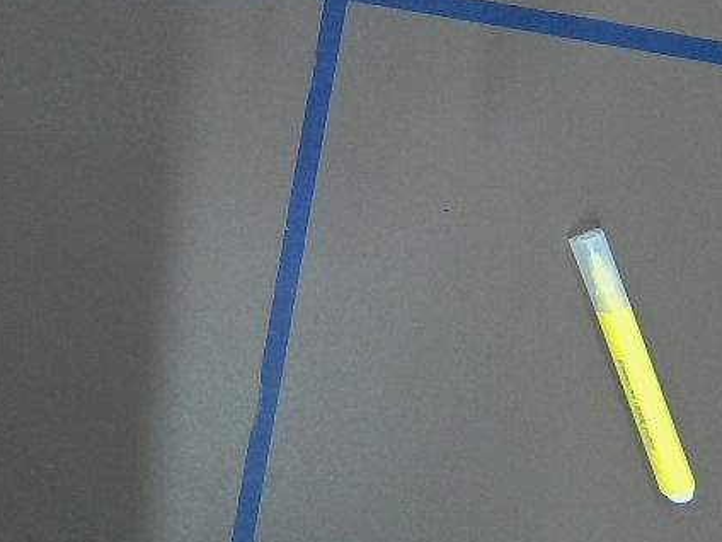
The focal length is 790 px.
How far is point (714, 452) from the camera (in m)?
0.38
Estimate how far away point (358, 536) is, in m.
0.38
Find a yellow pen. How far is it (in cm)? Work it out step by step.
Location: (632, 363)
Opposite edges: (585, 232), (683, 503)
Apparent size = sqrt((683 - 585)^2 + (503 - 232)^2) = 288 px
Real size ≈ 14.0 cm
Distance from the camera = focal length * real size / apparent size = 790 * 14.0 / 288 = 38.4 cm
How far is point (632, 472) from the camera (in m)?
0.38
